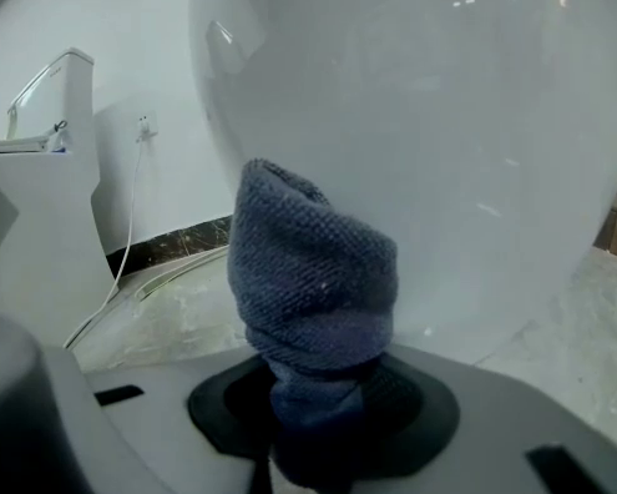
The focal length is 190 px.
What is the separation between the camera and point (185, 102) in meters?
0.43

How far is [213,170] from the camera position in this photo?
0.51 m

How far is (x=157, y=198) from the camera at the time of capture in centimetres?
49.8

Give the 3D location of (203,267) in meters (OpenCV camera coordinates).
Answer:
(-0.265, 0.051, 0.445)

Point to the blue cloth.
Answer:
(314, 296)

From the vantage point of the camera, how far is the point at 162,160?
0.47 metres

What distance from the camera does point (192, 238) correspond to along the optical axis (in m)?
0.56

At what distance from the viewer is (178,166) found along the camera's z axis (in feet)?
1.60

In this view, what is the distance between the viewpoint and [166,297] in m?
0.34

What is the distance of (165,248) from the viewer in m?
0.54

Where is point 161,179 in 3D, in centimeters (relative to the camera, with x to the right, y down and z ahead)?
(-45.3, -20.5, 48.4)
